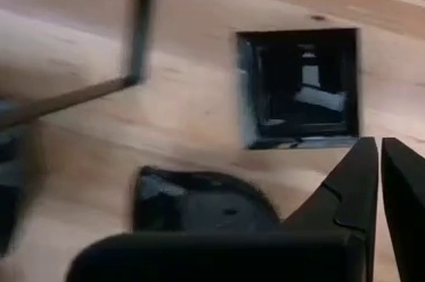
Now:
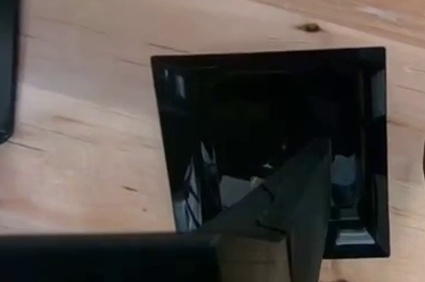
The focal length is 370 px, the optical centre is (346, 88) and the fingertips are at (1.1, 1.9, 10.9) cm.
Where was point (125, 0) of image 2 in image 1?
[213, 1]
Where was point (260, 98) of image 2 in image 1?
[289, 58]
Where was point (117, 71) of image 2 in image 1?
[206, 42]
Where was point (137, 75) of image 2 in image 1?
[216, 44]
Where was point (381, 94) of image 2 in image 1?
[357, 56]
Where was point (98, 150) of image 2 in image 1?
[190, 89]
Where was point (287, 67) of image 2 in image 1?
[305, 40]
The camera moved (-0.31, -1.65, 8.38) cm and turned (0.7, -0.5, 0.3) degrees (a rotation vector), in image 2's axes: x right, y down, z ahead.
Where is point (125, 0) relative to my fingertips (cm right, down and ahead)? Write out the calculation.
Same point in image 1: (213, 1)
Lens distortion: small
Without the rotation = (213, 1) rotated by (-0.7, 0.5, -0.3) degrees = (217, 7)
Shift in x = 217 - 125 = 92 px
Pixels from centre = 217 - 346 = -129 px
Depth = (focal length · move right - pixels from centre · move ahead) / shift = (370 · (-0.31) - (-129) · 8.38) / 92 = (-114.7 - (-1081.02)) / 92 = 966.32 / 92 = 10.5 cm
Right of the camera = (x - centre x) · depth / focal length = (125 - 346) · 10.5 / 370 = -6.3 cm
Down from the camera = (y - centre y) · depth / focal length = (0 - 88) · 10.5 / 370 = -2.5 cm
From the fingertips = (right, down, depth) - fingertips = (-6.3, -2.5, 10.5) - (1.1, 1.9, 10.9) = (-7.4, -4.4, -0.4) cm
Is that point where the fingertips would close? no
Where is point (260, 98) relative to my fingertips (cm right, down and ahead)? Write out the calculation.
Same point in image 1: (289, 58)
Lens distortion: small
Without the rotation = (289, 58) rotated by (-0.7, 0.5, -0.3) degrees = (292, 63)
Shift in y = 63 - 98 = -35 px
Pixels from centre = 63 - 88 = -25 px
Depth = (focal length · move down - pixels from centre · move ahead) / shift = (370 · (-1.65) - (-25) · 8.38) / (-35) = (-610.5 - (-209.5)) / (-35) = -401 / (-35) = 11.5 cm
Right of the camera = (x - centre x) · depth / focal length = (260 - 346) · 11.5 / 370 = -2.7 cm
Down from the camera = (y - centre y) · depth / focal length = (98 - 88) · 11.5 / 370 = 0.3 cm
From the fingertips = (right, down, depth) - fingertips = (-2.7, 0.3, 11.5) - (1.1, 1.9, 10.9) = (-3.8, -1.6, 0.6) cm
Is that point where the fingertips would close? maybe
